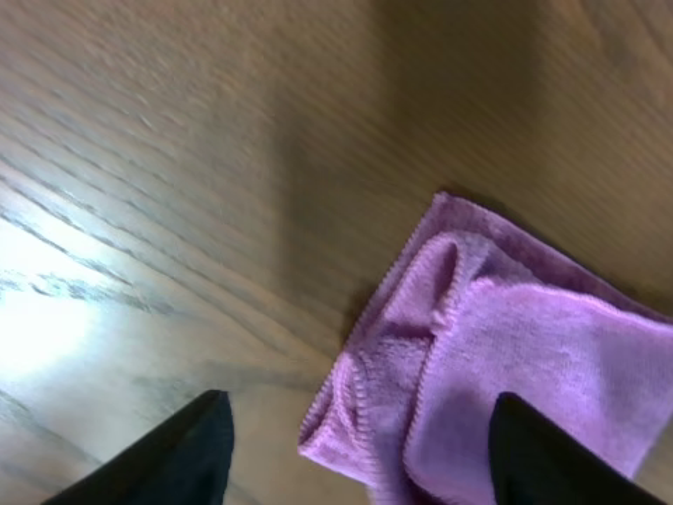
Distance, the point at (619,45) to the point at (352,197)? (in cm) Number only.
13.8

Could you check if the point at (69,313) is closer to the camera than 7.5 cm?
No

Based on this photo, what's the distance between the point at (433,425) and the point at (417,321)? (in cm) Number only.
4.1

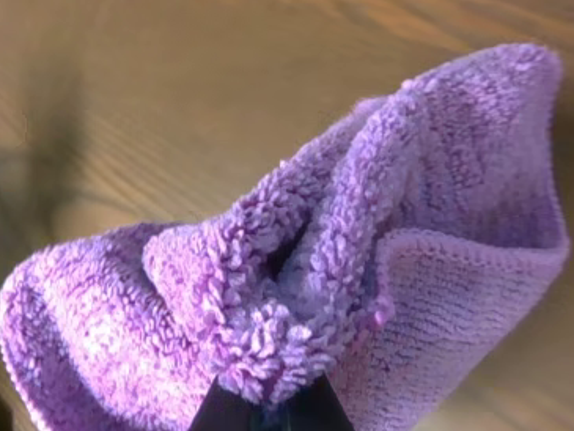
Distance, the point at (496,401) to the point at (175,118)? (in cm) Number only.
27.2

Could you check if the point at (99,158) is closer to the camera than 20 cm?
No

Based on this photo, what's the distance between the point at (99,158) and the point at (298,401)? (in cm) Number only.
36.3

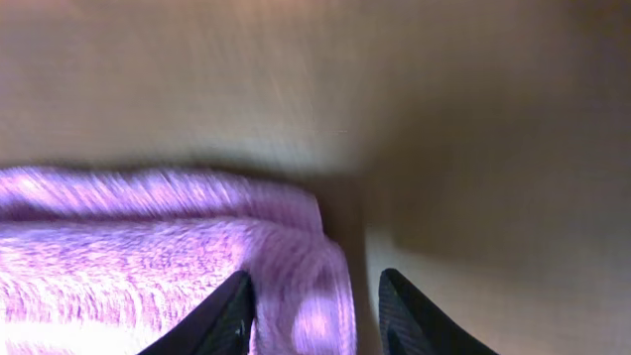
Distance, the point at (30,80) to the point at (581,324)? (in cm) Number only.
22.8

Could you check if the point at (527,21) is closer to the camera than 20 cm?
Yes

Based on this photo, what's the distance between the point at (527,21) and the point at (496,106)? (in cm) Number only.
2.6

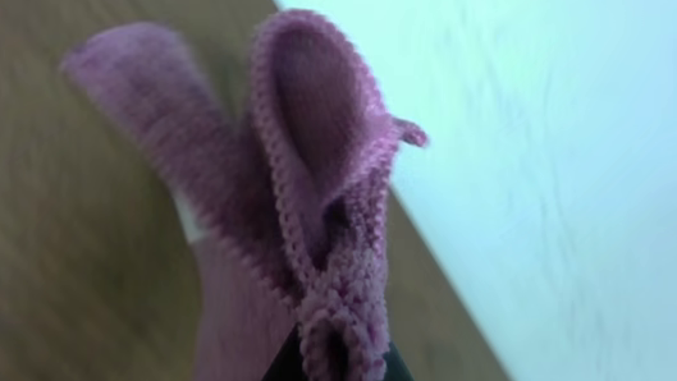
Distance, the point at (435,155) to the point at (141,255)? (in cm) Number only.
31.2

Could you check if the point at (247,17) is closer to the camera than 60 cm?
Yes

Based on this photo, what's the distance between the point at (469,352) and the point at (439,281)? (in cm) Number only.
12.4

